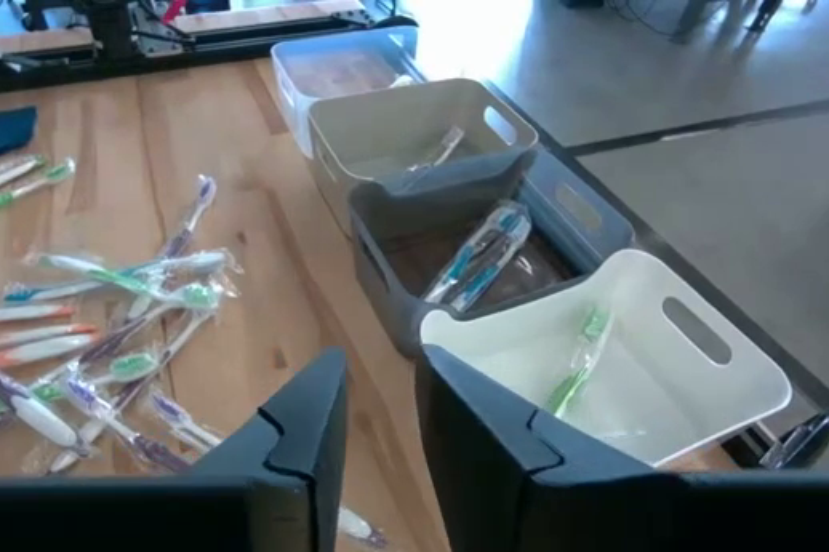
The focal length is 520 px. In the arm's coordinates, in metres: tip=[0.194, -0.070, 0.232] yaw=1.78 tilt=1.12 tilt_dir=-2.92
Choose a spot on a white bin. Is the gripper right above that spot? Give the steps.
White bin: pixel (666, 376)
Where the gripper would land: below the picture
Error right in the picture ≈ 0.227 m
Error up in the picture ≈ 0.154 m
Picture right, in the arm's axes = (cos(yaw), sin(yaw)) = (cos(1.78), sin(1.78)) = (-0.208, 0.978)
Picture up, in the arm's axes = (-sin(yaw), cos(yaw)) = (-0.978, -0.208)
Move = error right × picture right + error up × picture up = 0.227 × (-0.208, 0.978) + 0.154 × (-0.978, -0.208) = (-0.198, 0.190) m
New position = tip + move = (0.194, -0.070) + (-0.198, 0.190) = (-0.004, 0.120) m
Distance to move = √((-0.198)² + 0.190²) = 0.274 m
Lined up (within 0.02 m)? 0.274 ≥ 0.02, so no
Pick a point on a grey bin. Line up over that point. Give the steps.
Grey bin: pixel (536, 208)
Where the gripper would land: below the picture
Error right in the picture ≈ 0.165 m
Error up in the picture ≈ 0.322 m
Picture right, in the arm's axes = (cos(yaw), sin(yaw)) = (cos(1.78), sin(1.78)) = (-0.208, 0.978)
Picture up, in the arm's axes = (-sin(yaw), cos(yaw)) = (-0.978, -0.208)
Move = error right × picture right + error up × picture up = 0.165 × (-0.208, 0.978) + 0.322 × (-0.978, -0.208) = (-0.349, 0.094) m
New position = tip + move = (0.194, -0.070) + (-0.349, 0.094) = (-0.155, 0.024) m
Distance to move = √((-0.349)² + 0.094²) = 0.361 m
Lined up to begin with (within 0.02 m)? 0.361 ≥ 0.02, so no
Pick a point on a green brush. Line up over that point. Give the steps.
Green brush: pixel (578, 360)
Where the gripper would land: below the picture
Error right in the picture ≈ 0.163 m
Error up in the picture ≈ 0.165 m
Picture right, in the arm's axes = (cos(yaw), sin(yaw)) = (cos(1.78), sin(1.78)) = (-0.208, 0.978)
Picture up, in the arm's axes = (-sin(yaw), cos(yaw)) = (-0.978, -0.208)
Move = error right × picture right + error up × picture up = 0.163 × (-0.208, 0.978) + 0.165 × (-0.978, -0.208) = (-0.195, 0.125) m
New position = tip + move = (0.194, -0.070) + (-0.195, 0.125) = (-0.001, 0.055) m
Distance to move = √((-0.195)² + 0.125²) = 0.232 m
Lined up to begin with (within 0.02 m)? 0.232 ≥ 0.02, so no
